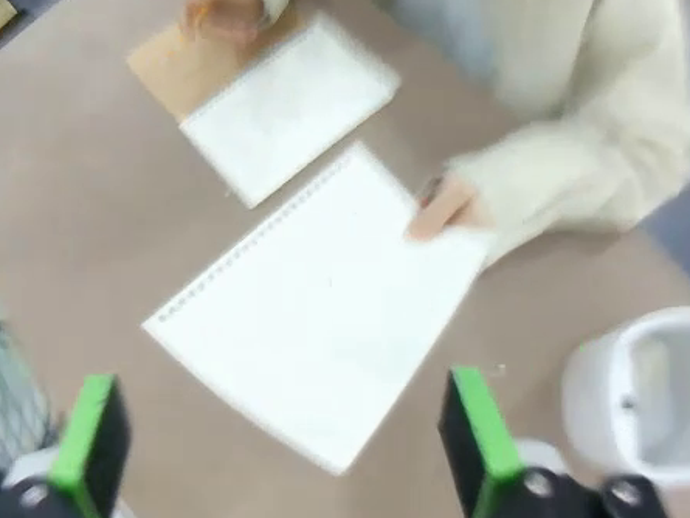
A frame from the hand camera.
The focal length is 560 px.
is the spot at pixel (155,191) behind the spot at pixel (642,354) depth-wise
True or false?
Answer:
true
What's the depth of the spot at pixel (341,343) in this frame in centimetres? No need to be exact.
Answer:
around 35 cm
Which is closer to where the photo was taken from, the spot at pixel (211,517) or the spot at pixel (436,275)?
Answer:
the spot at pixel (436,275)
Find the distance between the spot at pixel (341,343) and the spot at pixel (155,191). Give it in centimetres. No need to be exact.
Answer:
around 33 cm
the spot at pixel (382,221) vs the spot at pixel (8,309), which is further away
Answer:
the spot at pixel (8,309)
